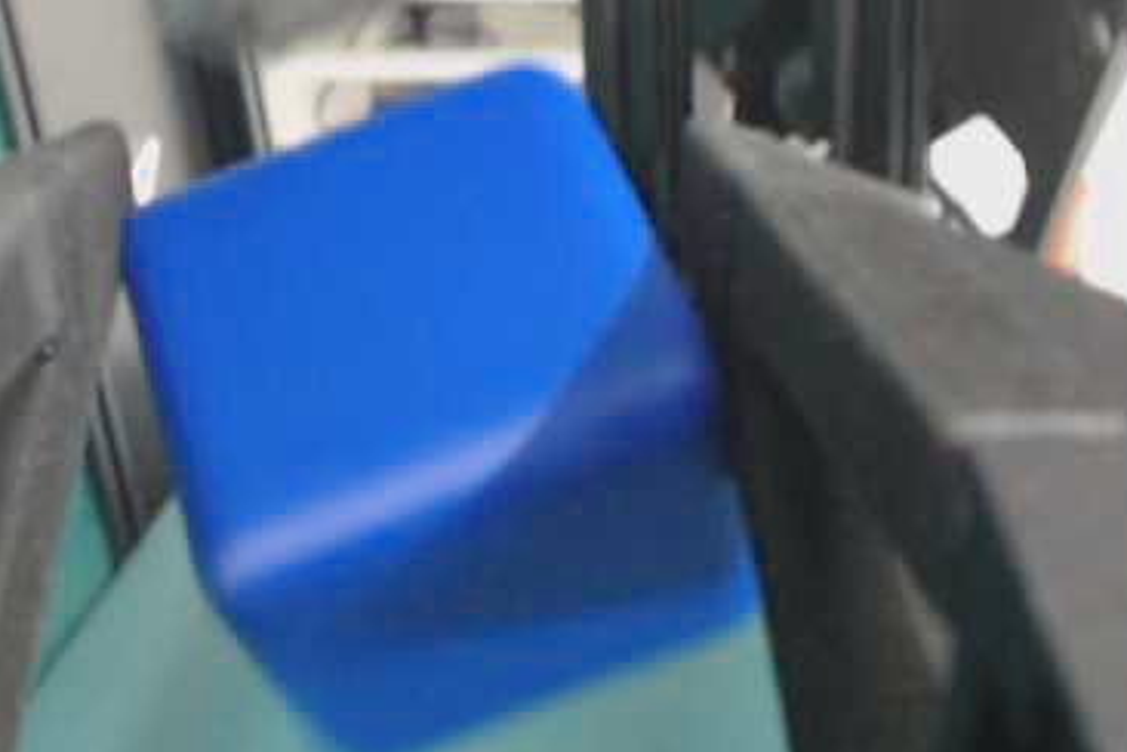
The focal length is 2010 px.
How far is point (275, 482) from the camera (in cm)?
13.6
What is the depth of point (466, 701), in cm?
14.9
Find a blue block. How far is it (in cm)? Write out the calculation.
Pixel: (423, 334)
Edge pixels: (333, 140), (541, 698)
Size in pixels = sqrt((541 - 333)^2 + (698 - 140)^2) = 596 px
Physical size: about 4.5 cm
Distance from the camera = focal length * physical size / size in pixels = 2010 * 4.5 / 596 = 15.2 cm
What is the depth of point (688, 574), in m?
0.14
